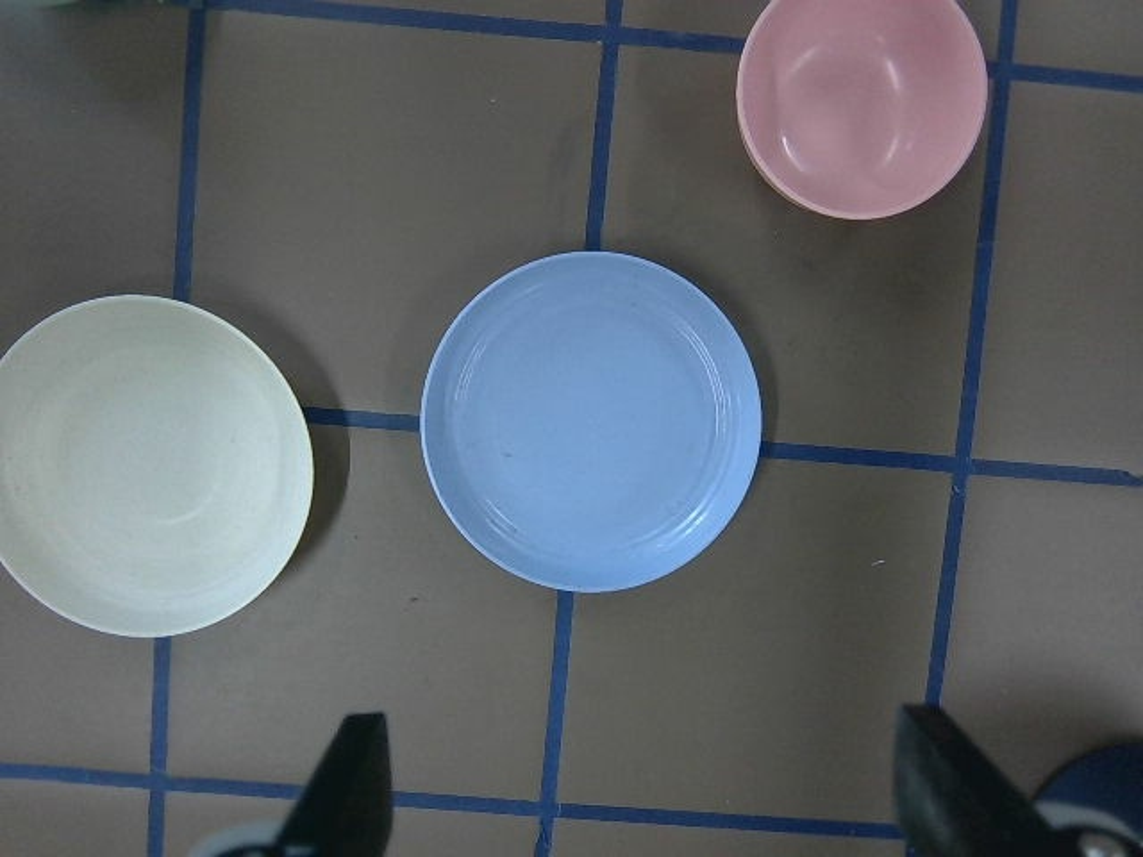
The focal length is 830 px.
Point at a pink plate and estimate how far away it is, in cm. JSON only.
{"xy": [863, 93], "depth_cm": 49.0}
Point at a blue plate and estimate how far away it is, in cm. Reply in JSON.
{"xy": [593, 406], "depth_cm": 50.8}
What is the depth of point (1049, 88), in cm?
50.3
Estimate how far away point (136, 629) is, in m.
0.496
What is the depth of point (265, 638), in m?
0.519
